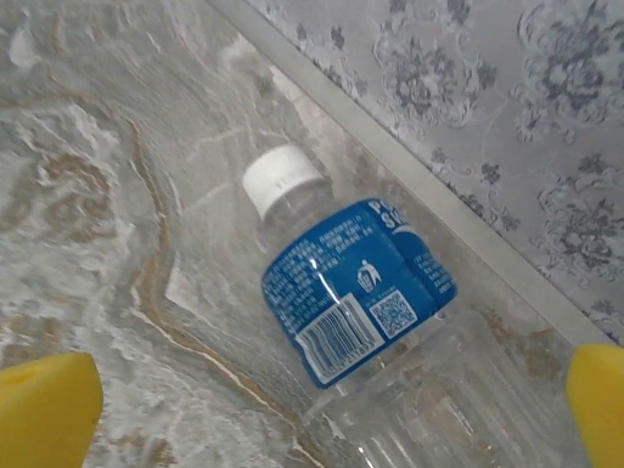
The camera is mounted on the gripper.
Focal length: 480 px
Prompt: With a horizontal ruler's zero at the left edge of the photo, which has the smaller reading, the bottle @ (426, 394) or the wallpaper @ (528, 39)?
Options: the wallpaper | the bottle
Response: the bottle

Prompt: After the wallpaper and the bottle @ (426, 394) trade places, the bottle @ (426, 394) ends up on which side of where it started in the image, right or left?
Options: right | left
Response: right

